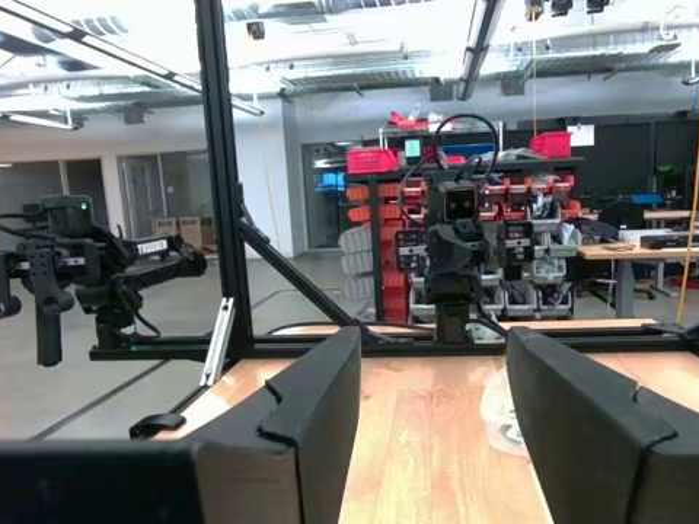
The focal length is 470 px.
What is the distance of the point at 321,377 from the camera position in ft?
0.256

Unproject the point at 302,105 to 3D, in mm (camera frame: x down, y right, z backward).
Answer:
(-1849, -548, -5620)

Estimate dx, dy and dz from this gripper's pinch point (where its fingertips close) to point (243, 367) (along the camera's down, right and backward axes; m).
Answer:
(0.151, -0.188, -0.663)

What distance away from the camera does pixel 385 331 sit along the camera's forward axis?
891 mm

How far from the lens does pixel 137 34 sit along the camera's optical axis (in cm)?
403.6

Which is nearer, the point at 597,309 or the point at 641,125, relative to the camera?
the point at 597,309

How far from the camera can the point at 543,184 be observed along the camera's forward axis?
2.144 m

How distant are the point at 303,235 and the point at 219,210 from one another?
4989 mm

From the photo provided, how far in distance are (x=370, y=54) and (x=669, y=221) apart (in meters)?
3.083

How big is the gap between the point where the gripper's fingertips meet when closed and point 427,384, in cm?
56.5

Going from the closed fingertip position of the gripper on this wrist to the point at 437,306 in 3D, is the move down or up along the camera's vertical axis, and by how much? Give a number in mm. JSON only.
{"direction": "down", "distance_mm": 54}

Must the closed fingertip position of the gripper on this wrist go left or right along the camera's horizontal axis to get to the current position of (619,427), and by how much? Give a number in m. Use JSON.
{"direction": "right", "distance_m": 0.017}

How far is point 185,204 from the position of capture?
563.2 centimetres

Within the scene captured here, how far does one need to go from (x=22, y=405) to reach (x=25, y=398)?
10.3cm

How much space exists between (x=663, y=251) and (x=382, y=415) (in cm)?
202.9

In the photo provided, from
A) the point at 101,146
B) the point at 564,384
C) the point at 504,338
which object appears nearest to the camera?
the point at 564,384

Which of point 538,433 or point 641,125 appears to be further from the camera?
point 641,125

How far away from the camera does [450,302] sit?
757 millimetres

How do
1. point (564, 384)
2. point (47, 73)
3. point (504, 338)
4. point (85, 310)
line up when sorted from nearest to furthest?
point (564, 384), point (504, 338), point (85, 310), point (47, 73)

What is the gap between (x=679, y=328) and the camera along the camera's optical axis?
2.316 ft

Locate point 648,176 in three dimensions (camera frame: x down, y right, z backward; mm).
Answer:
(-767, 2688, -4002)

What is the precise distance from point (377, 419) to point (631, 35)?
4993 mm

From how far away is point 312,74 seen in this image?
5.070m

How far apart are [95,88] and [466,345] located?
18.895 feet

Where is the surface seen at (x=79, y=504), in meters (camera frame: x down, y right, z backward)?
(0.019, -0.021, -0.038)

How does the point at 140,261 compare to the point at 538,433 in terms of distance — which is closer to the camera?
the point at 538,433

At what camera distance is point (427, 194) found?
2.256ft
